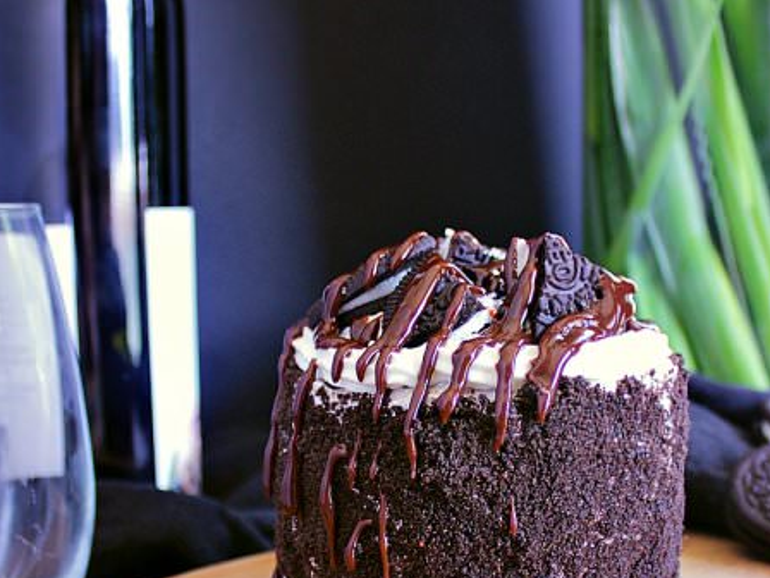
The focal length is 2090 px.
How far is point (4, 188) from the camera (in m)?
0.70
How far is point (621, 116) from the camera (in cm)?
77.9
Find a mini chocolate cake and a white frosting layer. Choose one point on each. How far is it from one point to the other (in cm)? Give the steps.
Mini chocolate cake: pixel (478, 461), depth ≈ 54.3 cm
White frosting layer: pixel (483, 370), depth ≈ 53.5 cm
Offset in the image plane ≈ 2.4 cm
Depth offset = 54.3 − 53.5 = 0.8 cm
Total distance = √(offset in the image plane² + depth offset²) = √(2.4² + 0.8²) = 2.5 cm
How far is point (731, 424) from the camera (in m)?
0.73
